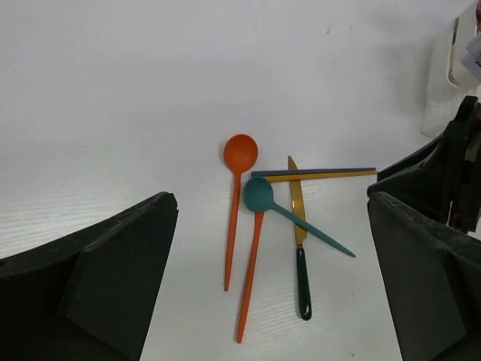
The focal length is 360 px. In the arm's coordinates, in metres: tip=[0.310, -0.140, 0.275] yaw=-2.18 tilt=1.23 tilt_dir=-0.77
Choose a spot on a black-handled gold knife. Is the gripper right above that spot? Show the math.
Black-handled gold knife: pixel (298, 209)
Spot straight below the gripper: (184, 242)
Error right in the picture ≈ 0.135 m
Error up in the picture ≈ 0.044 m
Picture right, in the arm's axes = (cos(yaw), sin(yaw)) = (cos(-2.18), sin(-2.18)) = (-0.572, -0.820)
Picture up, in the arm's axes = (-sin(yaw), cos(yaw)) = (0.820, -0.572)
Move = error right × picture right + error up × picture up = 0.135 × (-0.572, -0.820) + 0.044 × (0.820, -0.572) = (-0.041, -0.136) m
Target = tip + move = (0.310, -0.140) + (-0.041, -0.136) = (0.269, -0.276) m
Length of the move = √((-0.041)² + (-0.136)²) = 0.142 m
Lined up (within 0.02 m)? 0.142 ≥ 0.02, so no
